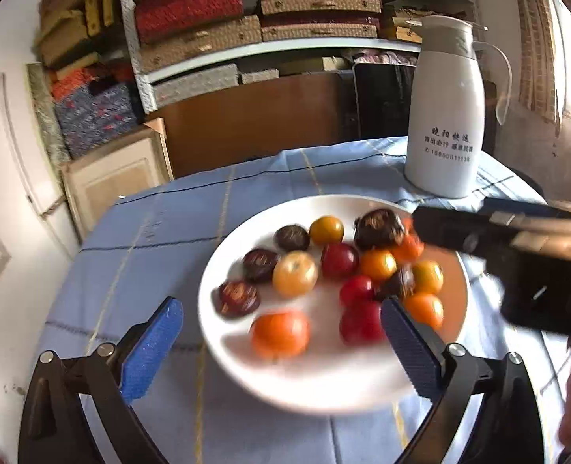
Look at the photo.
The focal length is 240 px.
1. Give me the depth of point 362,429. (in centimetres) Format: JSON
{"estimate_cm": 13.0}
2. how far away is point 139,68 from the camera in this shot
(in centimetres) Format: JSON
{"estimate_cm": 74.0}
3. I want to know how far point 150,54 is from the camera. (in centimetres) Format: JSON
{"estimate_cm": 70.7}
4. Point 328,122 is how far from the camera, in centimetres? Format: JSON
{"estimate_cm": 101.1}
